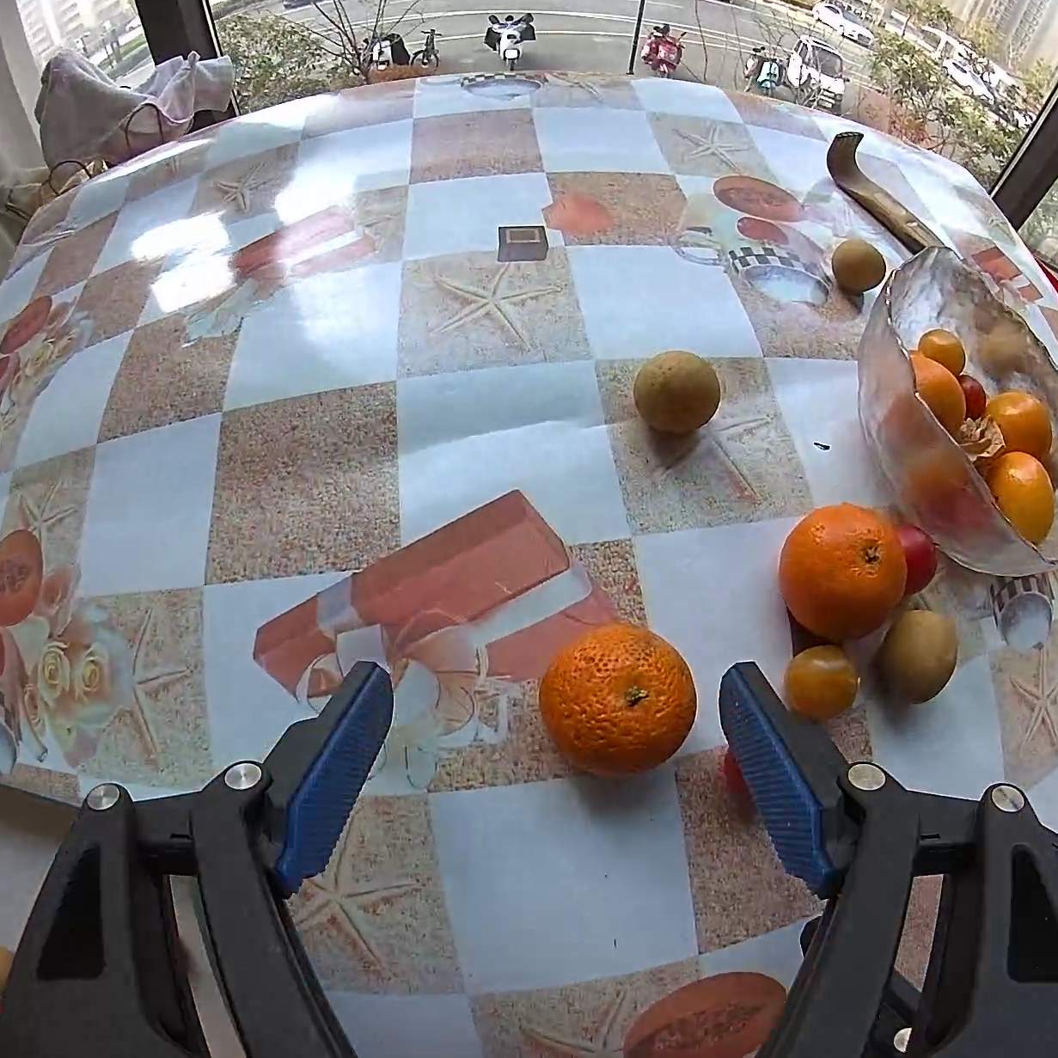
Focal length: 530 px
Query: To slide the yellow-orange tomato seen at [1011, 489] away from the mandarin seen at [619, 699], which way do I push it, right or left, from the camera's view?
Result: right
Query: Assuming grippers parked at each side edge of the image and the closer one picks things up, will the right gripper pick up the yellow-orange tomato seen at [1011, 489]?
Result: yes
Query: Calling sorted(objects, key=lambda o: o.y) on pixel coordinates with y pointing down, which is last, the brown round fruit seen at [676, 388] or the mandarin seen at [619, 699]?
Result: the mandarin
